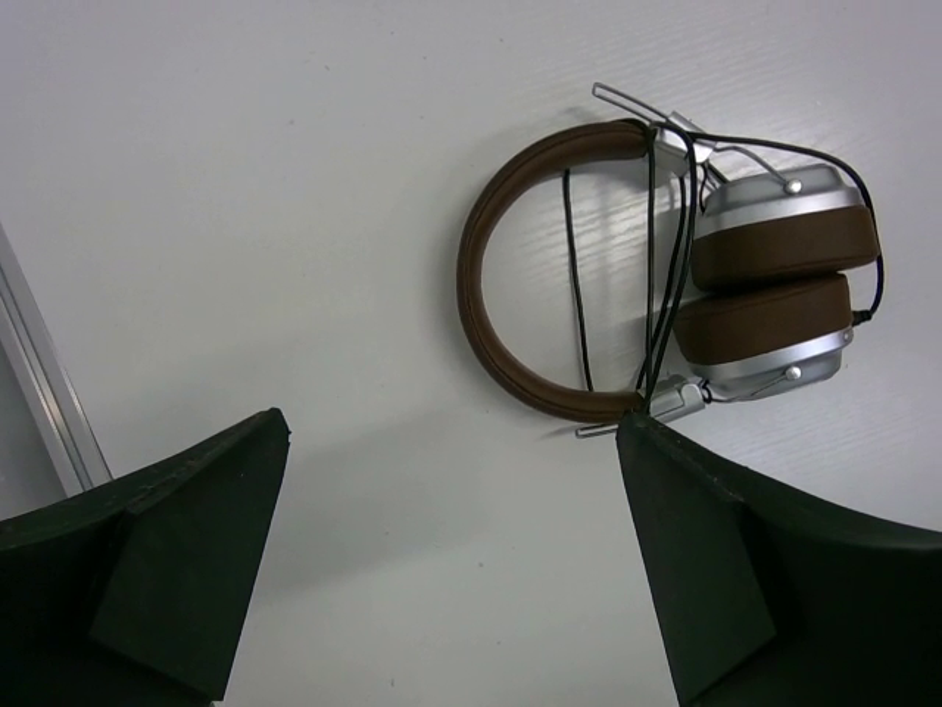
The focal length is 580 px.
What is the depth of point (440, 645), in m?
0.322
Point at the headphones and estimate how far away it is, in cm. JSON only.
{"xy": [770, 242], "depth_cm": 24.0}
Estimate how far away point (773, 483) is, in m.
0.093
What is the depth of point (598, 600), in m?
0.323
